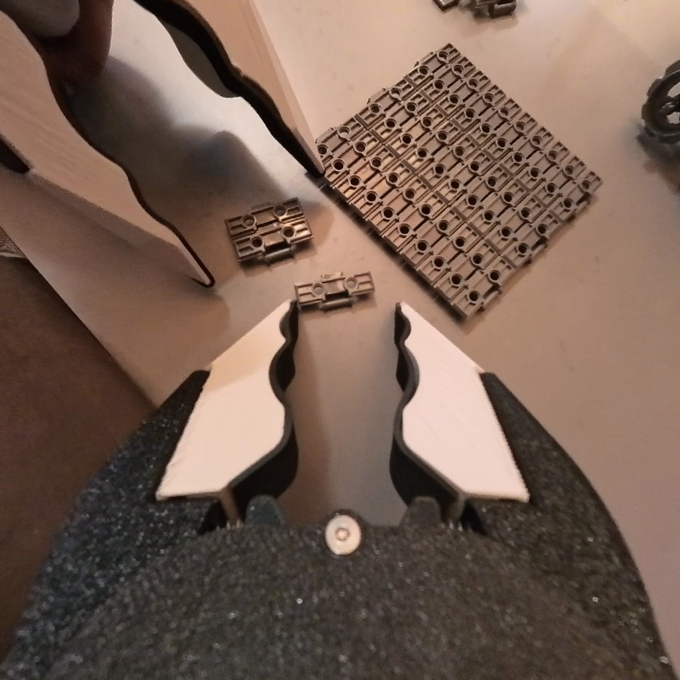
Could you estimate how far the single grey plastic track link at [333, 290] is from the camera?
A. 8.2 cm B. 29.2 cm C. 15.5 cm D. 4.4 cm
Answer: C. 15.5 cm
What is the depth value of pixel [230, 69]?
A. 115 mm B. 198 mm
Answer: A. 115 mm
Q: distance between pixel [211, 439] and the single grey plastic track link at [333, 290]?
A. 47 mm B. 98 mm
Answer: B. 98 mm
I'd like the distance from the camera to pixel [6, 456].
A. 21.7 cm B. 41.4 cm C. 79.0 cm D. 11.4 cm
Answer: D. 11.4 cm
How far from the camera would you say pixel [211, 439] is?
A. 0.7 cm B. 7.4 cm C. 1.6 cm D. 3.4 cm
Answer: B. 7.4 cm
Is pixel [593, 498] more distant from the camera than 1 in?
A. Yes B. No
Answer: A. Yes
